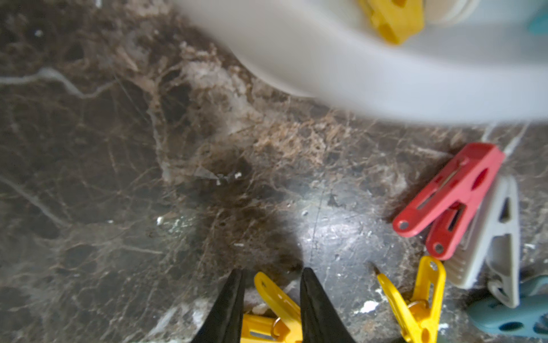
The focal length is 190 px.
(1) left or right to line up w/ the yellow clothespin at pixel 417,313?
Solution: Right
(2) What's the vertical misalignment between the gripper heading and the yellow clothespin at pixel 417,313, seen in the wrist cam?
Solution: 2.4 cm down
